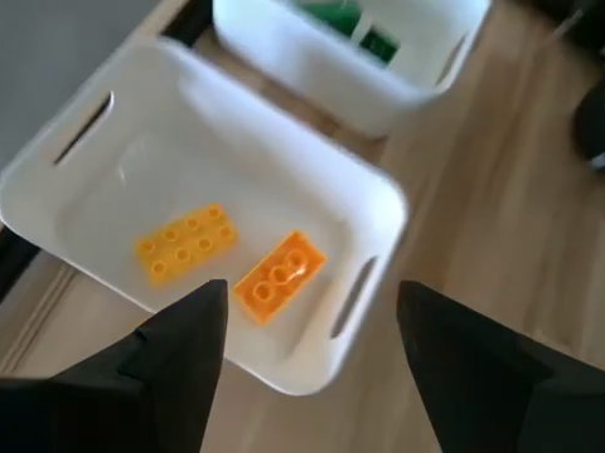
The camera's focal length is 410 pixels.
Input: What's the camera-distance offset of the point at (291,427) beyond the point at (197,379), in inches? Reply in plain English.
Output: That's about 7.6 inches.
Input: Could you estimate how far the point at (393,63) is from the camera, in inches? Reply in plain English.
Output: Roughly 15.0 inches.
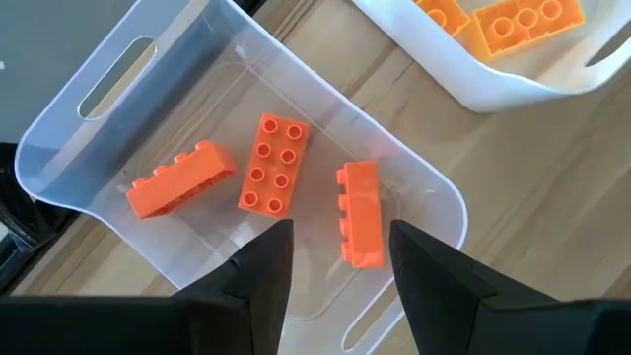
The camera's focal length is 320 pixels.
Input: Could you estimate how far the point at (606,268) is from the camera, in inches? Reply in plain English.
Output: Roughly 8.5 inches.
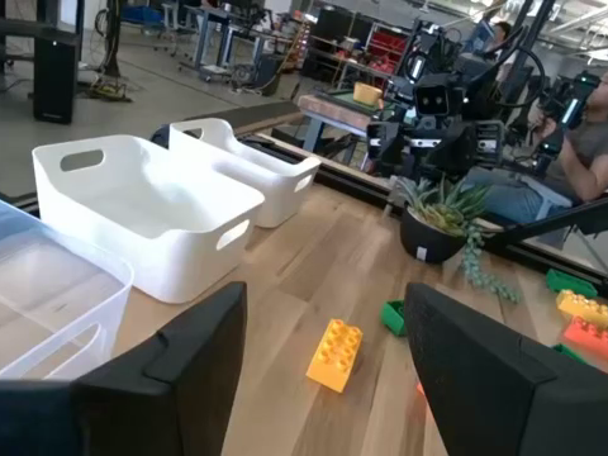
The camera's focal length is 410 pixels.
Input: Could you estimate how far the point at (228,337) is from the camera, in inches? Reply in plain English.
Output: Roughly 3.3 inches.
